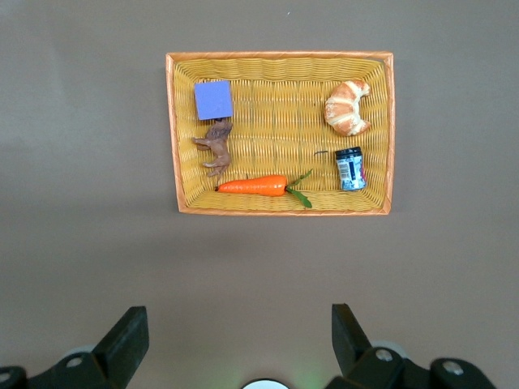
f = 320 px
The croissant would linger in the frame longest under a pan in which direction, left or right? Right.
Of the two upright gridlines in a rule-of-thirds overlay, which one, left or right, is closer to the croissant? Right.
